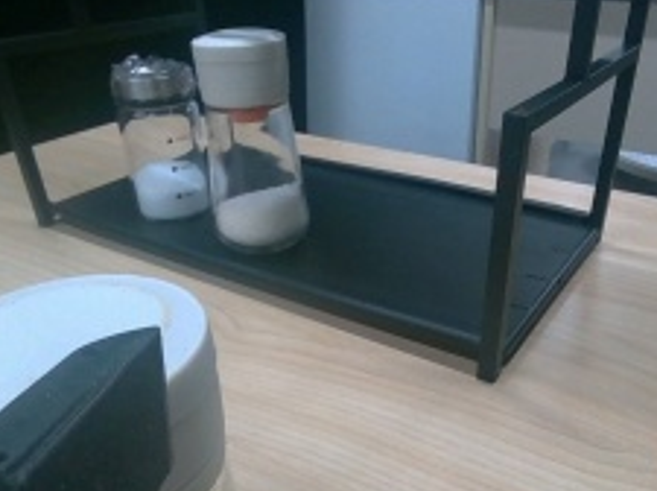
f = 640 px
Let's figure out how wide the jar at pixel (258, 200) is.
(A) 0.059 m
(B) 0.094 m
A
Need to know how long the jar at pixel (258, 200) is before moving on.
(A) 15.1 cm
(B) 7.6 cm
A
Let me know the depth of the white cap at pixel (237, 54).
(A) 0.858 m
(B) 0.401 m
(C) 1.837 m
B
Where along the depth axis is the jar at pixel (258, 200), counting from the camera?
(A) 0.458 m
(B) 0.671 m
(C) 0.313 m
A
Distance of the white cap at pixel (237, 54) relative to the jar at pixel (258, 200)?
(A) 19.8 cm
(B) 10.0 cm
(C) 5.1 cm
B
